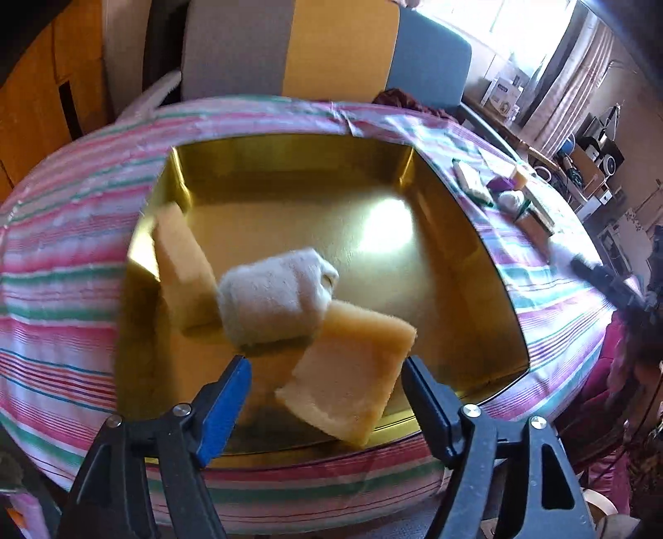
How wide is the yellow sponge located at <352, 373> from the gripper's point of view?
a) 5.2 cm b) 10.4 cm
a
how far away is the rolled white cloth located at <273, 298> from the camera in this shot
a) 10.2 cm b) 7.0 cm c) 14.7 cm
c
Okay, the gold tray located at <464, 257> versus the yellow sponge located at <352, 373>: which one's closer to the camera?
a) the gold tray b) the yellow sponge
b
